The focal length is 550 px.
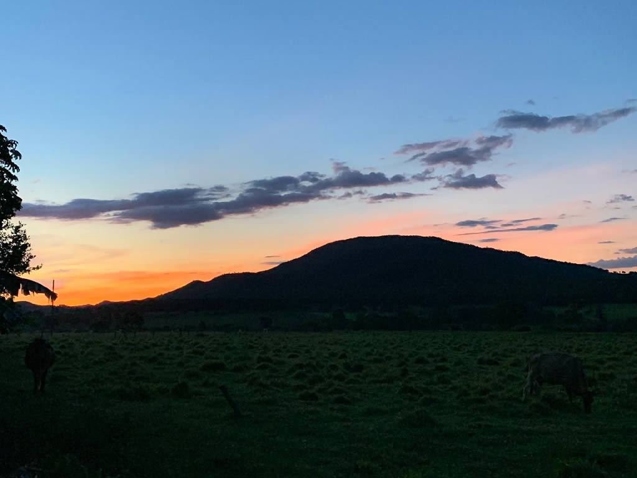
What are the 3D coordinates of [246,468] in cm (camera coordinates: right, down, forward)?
(-142, 454, 1085)

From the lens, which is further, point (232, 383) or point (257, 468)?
point (232, 383)

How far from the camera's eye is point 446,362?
30.0 meters

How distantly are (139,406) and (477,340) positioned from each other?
143 feet

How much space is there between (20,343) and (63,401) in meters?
30.5

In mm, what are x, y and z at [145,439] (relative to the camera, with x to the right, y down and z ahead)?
(-3893, 4508, 12359)

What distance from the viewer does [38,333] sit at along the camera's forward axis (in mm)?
71688

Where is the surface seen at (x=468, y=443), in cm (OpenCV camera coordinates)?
(354, 482, 1297)

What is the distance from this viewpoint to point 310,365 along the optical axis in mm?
26797

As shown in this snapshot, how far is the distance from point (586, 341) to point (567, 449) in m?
40.5

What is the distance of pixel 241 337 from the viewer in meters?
58.0

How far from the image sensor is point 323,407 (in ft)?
56.4

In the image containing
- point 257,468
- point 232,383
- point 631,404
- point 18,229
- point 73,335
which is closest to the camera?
point 257,468

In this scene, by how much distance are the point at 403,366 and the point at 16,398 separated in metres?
17.6

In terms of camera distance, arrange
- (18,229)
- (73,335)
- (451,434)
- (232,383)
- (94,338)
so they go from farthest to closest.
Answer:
(73,335)
(94,338)
(18,229)
(232,383)
(451,434)

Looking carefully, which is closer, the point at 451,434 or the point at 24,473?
the point at 24,473

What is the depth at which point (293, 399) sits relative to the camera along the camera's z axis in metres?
18.5

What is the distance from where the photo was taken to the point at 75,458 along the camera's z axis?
9.88 m

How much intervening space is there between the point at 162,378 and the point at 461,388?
40.6 feet

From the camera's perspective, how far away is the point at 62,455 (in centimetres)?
1016

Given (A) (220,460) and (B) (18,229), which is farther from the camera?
(B) (18,229)

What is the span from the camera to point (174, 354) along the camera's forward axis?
33.0 m

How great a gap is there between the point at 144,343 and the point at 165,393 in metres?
25.1
